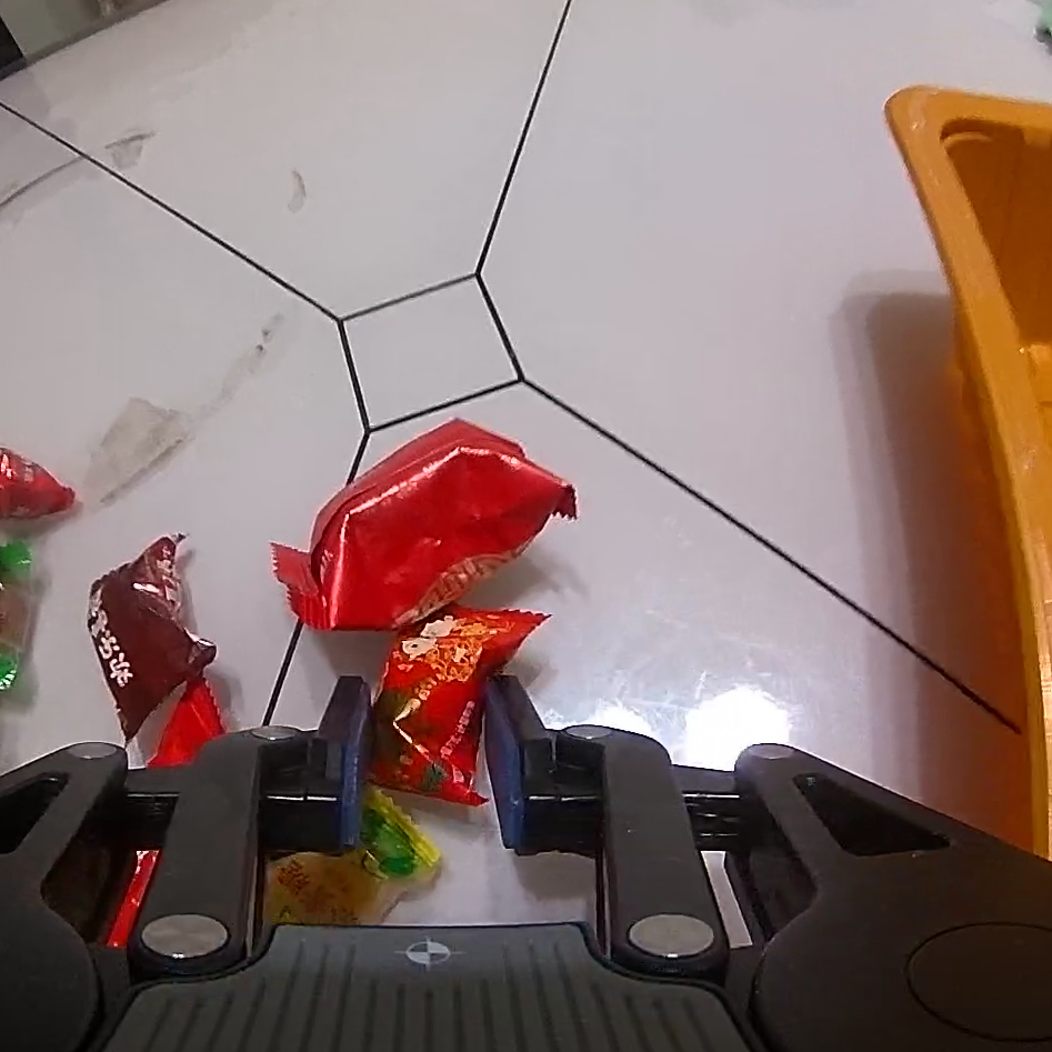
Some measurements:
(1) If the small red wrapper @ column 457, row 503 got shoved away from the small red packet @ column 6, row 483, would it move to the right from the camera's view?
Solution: yes
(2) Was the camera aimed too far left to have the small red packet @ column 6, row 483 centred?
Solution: no
